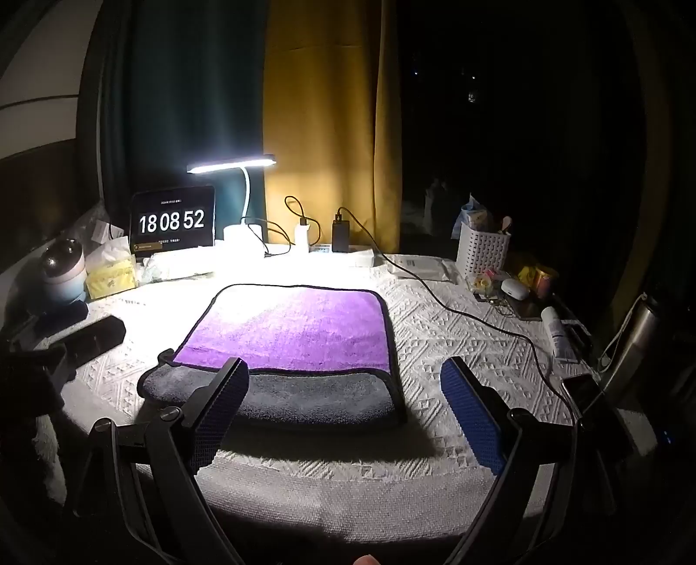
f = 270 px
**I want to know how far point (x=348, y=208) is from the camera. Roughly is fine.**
about 61 cm

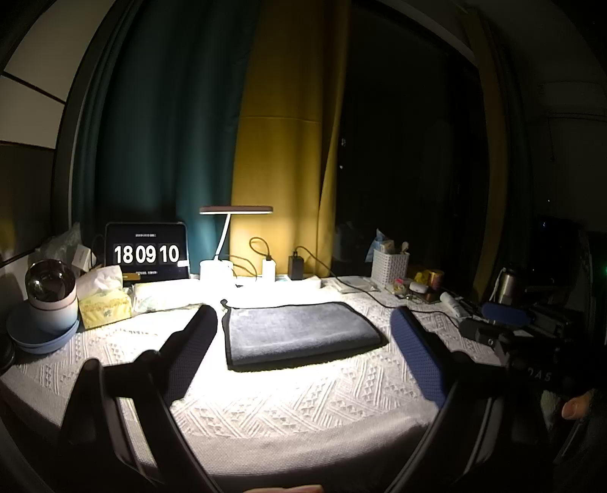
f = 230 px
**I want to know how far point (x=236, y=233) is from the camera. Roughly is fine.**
about 67 cm

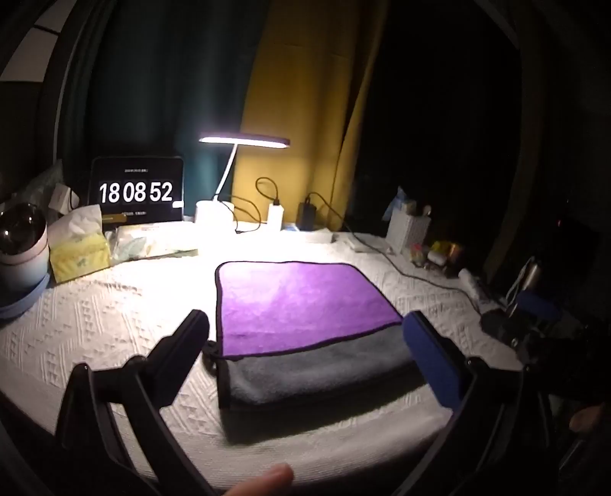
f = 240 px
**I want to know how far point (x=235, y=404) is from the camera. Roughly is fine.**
about 17 cm

